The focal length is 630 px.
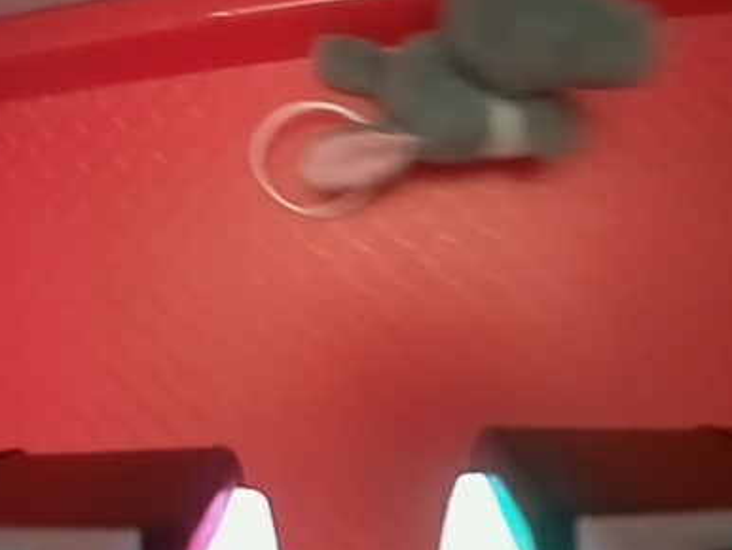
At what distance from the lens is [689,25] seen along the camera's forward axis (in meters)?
0.169

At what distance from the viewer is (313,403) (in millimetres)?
178

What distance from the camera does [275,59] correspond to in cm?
17.4

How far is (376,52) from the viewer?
0.536 feet

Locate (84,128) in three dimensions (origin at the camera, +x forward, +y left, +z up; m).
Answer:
(0.179, 0.083, 0.043)

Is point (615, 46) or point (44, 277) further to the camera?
point (44, 277)

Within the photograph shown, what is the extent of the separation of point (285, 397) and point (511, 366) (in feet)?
0.209

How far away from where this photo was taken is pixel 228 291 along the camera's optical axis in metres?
0.178

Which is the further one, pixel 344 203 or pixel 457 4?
pixel 344 203

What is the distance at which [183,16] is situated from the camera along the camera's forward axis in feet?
0.536

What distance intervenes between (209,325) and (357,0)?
9.8 centimetres

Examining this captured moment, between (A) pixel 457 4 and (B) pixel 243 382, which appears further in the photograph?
(B) pixel 243 382

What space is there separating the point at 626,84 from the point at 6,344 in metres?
0.181

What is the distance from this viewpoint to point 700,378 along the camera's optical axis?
0.172m

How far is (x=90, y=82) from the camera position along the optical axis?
17.7cm

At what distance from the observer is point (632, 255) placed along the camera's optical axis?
0.172 m

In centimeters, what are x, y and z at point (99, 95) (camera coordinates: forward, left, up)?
(17.8, 7.8, 5.3)

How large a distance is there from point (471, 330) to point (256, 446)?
70mm

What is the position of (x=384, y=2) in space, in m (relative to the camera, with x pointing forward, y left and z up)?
(0.160, -0.005, 0.070)

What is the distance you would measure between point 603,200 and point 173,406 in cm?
13.5

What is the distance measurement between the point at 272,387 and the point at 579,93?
0.118 m
